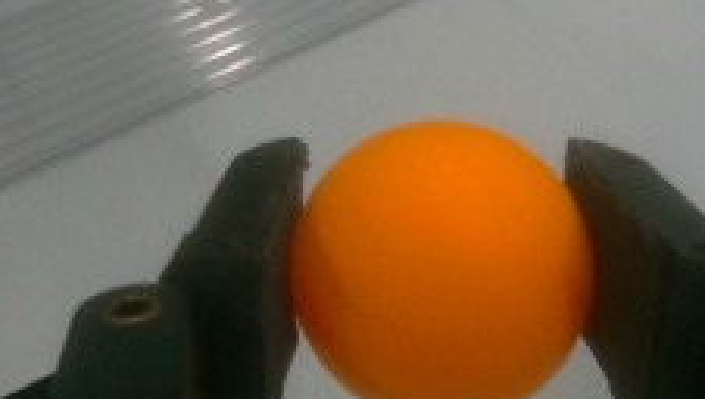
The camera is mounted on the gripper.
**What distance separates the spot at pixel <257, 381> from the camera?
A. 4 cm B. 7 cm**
B. 7 cm

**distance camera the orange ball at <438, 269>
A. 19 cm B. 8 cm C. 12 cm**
B. 8 cm

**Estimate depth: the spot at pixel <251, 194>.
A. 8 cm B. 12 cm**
A. 8 cm

